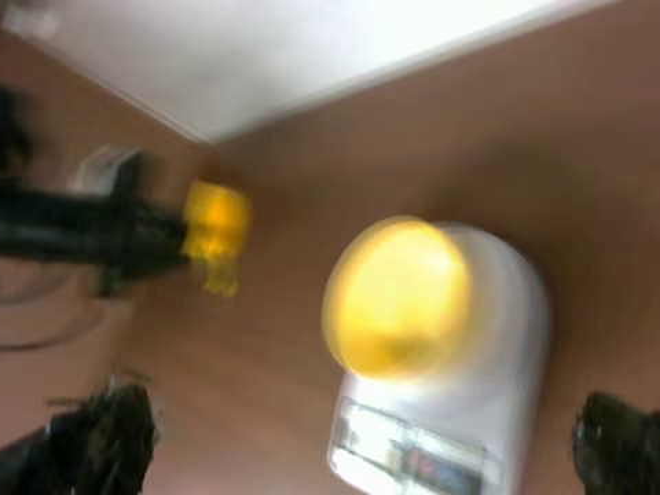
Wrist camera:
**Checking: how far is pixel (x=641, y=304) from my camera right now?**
Approx. 270 millimetres.

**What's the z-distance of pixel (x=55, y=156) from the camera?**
Approx. 891 millimetres.

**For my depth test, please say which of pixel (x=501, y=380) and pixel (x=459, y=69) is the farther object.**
Pixel (x=459, y=69).

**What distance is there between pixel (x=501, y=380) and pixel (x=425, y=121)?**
Approx. 321 millimetres.

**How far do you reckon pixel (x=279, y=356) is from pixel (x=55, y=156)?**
Approx. 660 millimetres.

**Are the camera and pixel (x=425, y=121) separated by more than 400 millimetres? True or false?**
True.

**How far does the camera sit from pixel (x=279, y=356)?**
Approx. 526 millimetres.

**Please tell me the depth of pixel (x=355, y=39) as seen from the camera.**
Approx. 582 millimetres.

